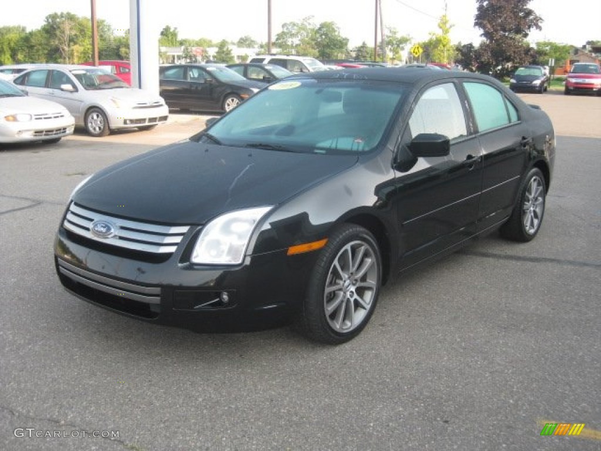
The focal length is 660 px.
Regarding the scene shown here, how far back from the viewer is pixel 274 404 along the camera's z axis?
10.4ft

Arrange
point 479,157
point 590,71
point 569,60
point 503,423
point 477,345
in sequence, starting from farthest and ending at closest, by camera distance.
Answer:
point 569,60 > point 590,71 > point 479,157 > point 477,345 > point 503,423

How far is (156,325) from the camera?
380cm

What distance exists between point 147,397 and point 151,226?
0.85 meters

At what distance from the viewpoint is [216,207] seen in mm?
3430

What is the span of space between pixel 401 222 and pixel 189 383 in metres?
1.64

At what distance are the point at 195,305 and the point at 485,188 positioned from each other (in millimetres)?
2650

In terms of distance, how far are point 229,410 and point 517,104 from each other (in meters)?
4.02

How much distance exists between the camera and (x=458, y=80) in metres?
5.06

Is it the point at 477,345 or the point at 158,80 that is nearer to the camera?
the point at 477,345

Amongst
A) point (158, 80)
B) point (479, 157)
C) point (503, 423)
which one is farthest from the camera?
point (158, 80)

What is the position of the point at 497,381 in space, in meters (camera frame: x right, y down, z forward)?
(1.01, 0.80, 3.40)

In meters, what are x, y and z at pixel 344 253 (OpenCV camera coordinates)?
(0.25, 0.16, 3.74)

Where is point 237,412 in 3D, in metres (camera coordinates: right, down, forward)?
(-0.29, 0.87, 3.09)

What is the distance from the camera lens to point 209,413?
10.1 feet

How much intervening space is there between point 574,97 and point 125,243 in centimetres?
3411

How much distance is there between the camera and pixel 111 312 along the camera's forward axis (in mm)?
3734

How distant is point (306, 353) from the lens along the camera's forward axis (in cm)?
371

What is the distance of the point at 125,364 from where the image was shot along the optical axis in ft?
11.6

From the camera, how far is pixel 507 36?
4881cm

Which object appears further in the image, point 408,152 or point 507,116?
point 507,116

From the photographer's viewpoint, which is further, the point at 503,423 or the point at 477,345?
the point at 477,345

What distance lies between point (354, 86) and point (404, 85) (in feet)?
1.17
